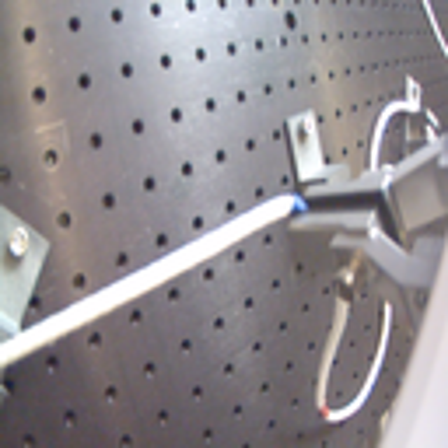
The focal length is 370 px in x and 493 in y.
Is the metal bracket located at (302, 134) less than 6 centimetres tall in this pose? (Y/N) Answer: Y
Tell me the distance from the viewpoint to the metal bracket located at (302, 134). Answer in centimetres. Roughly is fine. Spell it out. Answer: Twenty-seven centimetres
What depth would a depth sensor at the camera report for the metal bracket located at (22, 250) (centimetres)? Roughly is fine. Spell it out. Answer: Fifteen centimetres
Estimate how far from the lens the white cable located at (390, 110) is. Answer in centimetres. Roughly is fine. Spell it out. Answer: Thirty-four centimetres
